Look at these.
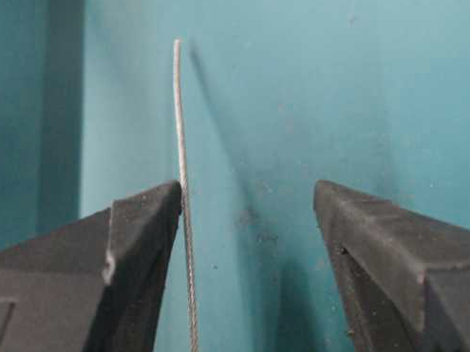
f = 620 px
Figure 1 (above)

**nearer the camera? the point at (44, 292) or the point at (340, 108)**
I'd say the point at (44, 292).

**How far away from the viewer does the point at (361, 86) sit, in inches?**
Maybe 8.0 inches.

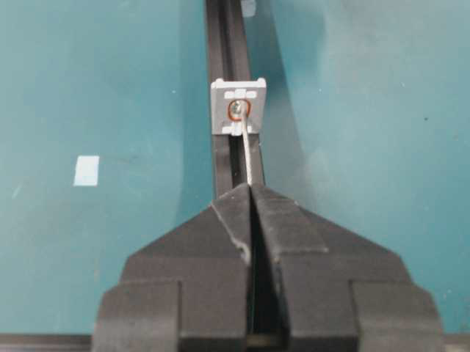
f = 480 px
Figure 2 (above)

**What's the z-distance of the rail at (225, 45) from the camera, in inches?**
About 9.3 inches.

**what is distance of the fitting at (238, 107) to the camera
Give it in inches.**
It's 7.4 inches away.

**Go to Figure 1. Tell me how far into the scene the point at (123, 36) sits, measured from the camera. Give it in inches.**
It's roughly 8.3 inches from the lens.

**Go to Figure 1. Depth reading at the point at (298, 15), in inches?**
Roughly 8.3 inches from the viewpoint.

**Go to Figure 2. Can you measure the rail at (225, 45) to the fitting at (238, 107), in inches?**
About 2.5 inches, straight-line.

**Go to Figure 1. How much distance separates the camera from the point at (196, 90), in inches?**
The point at (196, 90) sits about 8.1 inches away.

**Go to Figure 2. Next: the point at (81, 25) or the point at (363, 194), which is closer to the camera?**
The point at (363, 194) is in front.

